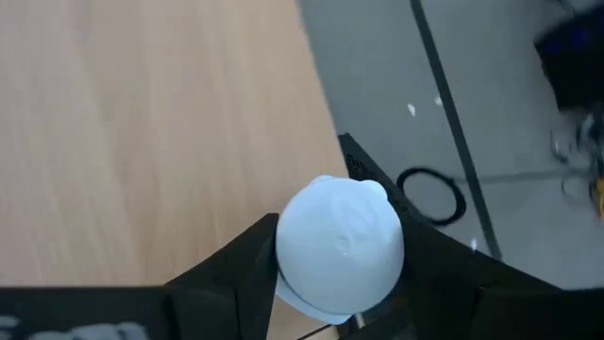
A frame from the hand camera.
which nearer the surface at (199, 254) or the white-capped bottle near (340, 247) = the white-capped bottle near (340, 247)
which nearer the surface at (493, 23) or the surface at (469, 227) = the surface at (469, 227)
which nearer the surface at (523, 78) or the surface at (444, 205) = the surface at (444, 205)
the surface at (507, 227) observed depth = 1.42 metres
spatial distance the surface at (523, 78) to the surface at (199, 254) = 1.92 metres
Euclidean distance the white-capped bottle near (340, 247) to the surface at (444, 205) = 1.36 metres
